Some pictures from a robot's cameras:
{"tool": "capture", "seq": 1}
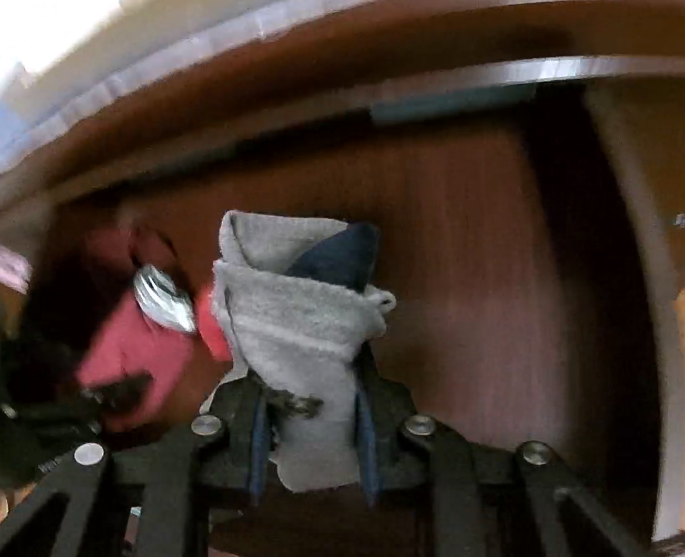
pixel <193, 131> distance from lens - 15.6 cm
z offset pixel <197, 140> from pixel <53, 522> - 11.6 cm
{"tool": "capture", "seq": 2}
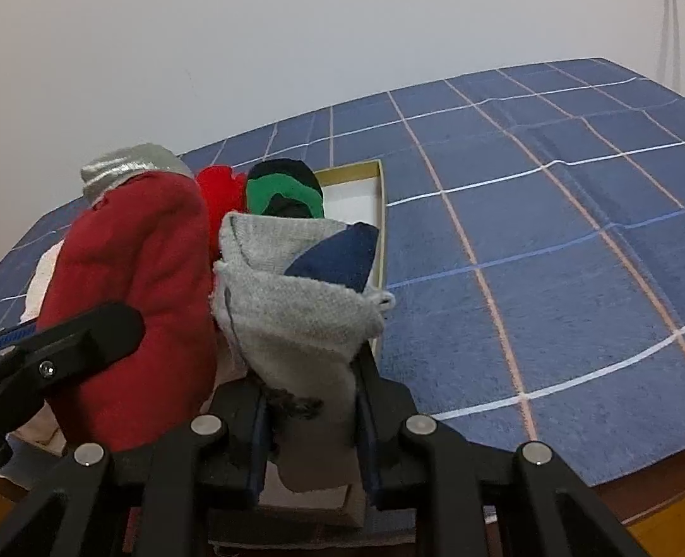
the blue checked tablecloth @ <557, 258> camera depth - 19.4 cm
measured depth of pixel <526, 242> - 21.1 cm
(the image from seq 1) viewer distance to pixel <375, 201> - 24.2 cm
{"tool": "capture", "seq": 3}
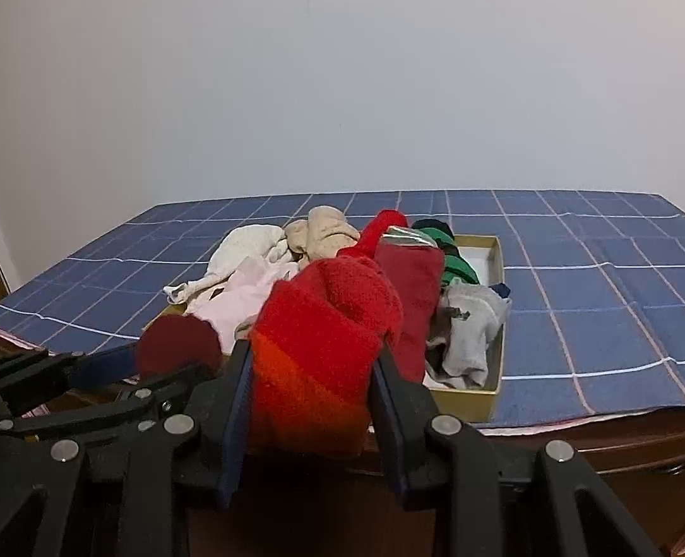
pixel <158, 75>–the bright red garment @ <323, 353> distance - 82.4 cm
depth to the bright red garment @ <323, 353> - 10.4 cm
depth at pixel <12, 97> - 78.5 cm
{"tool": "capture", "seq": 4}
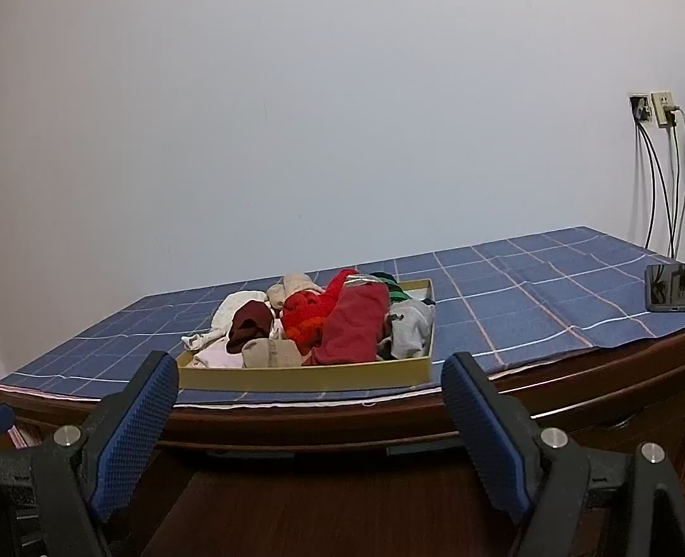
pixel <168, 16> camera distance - 72.5 cm
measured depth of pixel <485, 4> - 65.7 cm
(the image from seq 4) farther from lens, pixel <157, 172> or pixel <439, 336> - pixel <157, 172>
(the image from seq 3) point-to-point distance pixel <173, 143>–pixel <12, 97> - 71.2 cm
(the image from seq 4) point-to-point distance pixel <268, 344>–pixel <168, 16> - 85.6 cm
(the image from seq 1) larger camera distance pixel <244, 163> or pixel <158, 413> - pixel <244, 163>
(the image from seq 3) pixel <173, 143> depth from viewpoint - 75.1 cm
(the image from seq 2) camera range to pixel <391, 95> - 48.9 cm
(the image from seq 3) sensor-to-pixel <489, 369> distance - 24.2 cm
